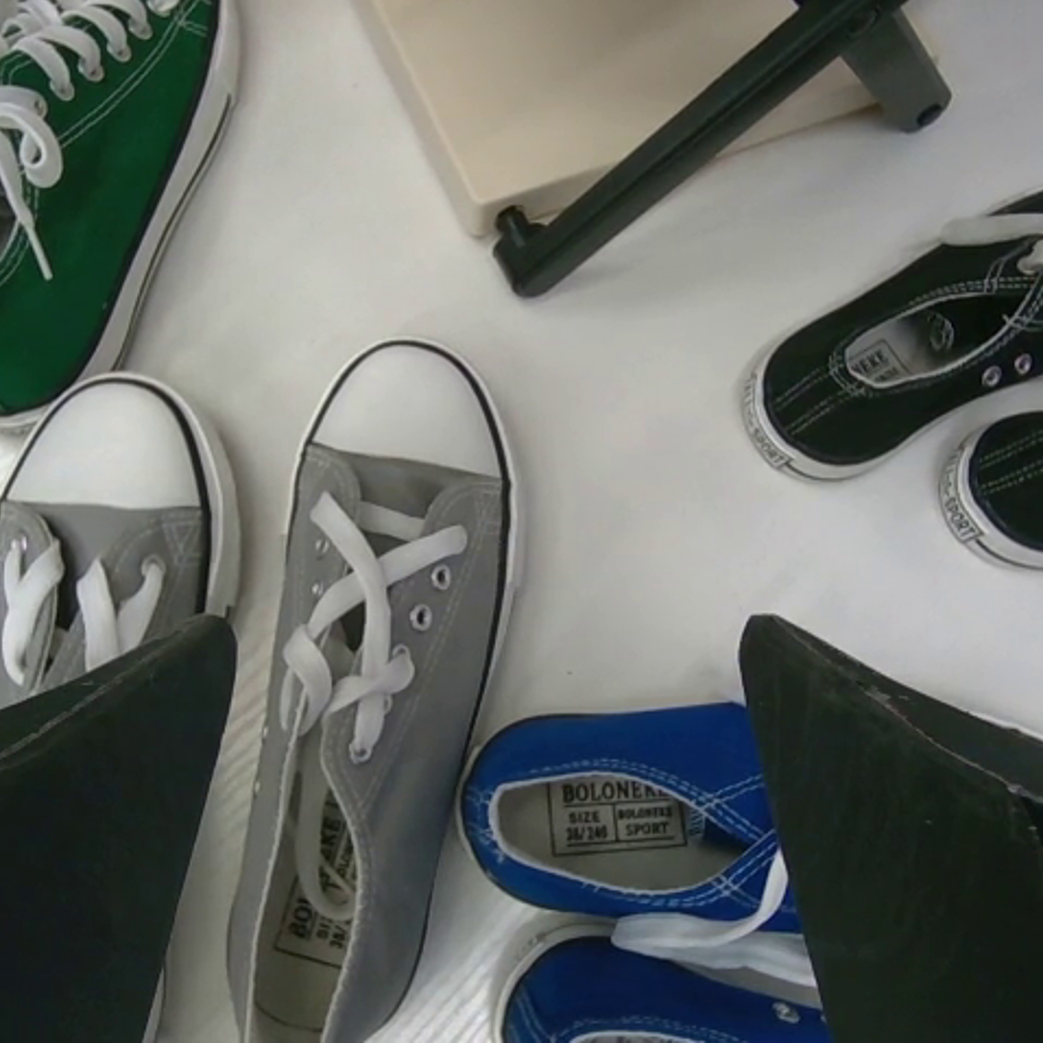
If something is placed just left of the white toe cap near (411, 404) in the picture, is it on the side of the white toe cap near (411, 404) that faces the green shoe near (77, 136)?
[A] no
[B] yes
[B]
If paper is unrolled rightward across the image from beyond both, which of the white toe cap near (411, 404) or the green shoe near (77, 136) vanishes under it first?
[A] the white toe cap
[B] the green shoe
[B]
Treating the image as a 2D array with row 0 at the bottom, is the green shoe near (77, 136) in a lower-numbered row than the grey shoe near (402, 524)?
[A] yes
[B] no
[B]
